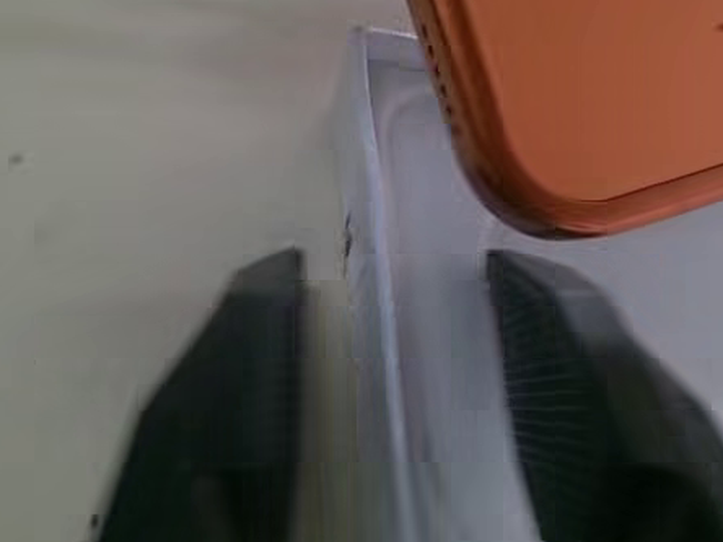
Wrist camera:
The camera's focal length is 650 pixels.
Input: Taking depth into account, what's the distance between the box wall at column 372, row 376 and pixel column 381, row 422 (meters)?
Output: 0.006 meters.
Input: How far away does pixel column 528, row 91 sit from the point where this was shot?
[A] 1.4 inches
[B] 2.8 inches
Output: B
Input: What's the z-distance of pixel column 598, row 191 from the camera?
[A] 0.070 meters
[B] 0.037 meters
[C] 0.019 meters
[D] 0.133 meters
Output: A
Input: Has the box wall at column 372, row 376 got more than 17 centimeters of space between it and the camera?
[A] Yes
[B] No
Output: B
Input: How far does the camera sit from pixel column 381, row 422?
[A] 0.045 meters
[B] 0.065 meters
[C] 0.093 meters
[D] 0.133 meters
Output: C
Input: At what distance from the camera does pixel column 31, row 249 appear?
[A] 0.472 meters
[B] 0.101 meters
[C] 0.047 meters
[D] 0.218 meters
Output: B
